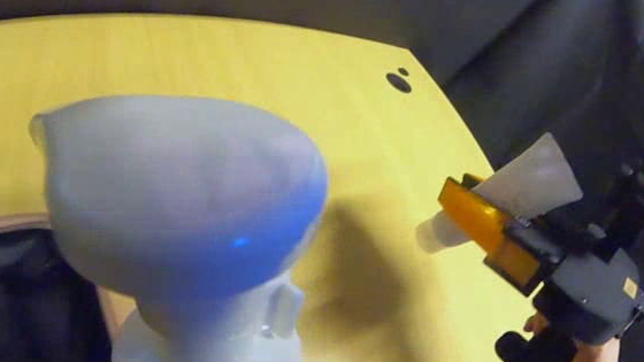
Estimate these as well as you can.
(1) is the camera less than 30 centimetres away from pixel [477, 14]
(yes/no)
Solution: No
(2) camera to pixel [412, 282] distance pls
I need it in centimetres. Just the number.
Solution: 40.5
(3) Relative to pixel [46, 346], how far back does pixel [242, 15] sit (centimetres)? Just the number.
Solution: 33.6
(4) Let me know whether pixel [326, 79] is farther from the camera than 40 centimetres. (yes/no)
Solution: Yes
